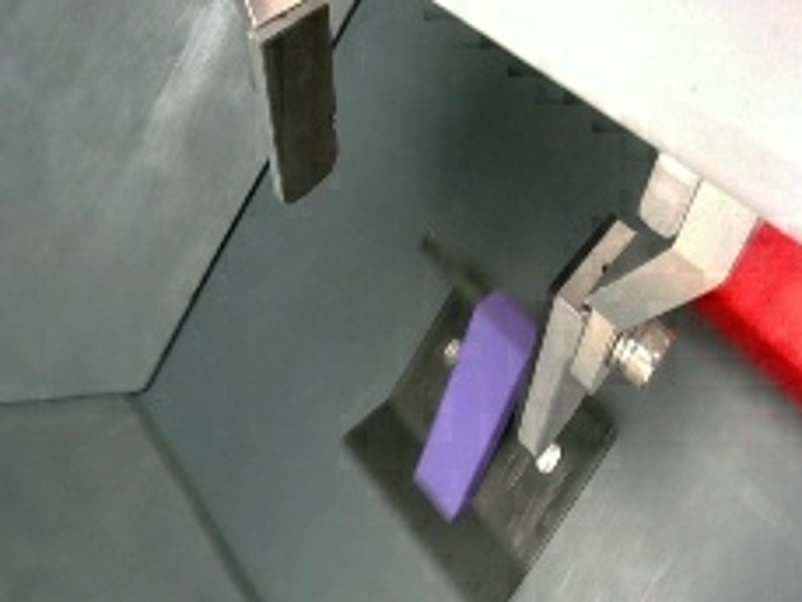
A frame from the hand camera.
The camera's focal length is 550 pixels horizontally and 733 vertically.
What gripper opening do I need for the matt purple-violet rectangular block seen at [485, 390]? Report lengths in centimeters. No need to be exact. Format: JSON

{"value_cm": 3}

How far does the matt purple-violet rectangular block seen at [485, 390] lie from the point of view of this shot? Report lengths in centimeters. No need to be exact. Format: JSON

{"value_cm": 28}

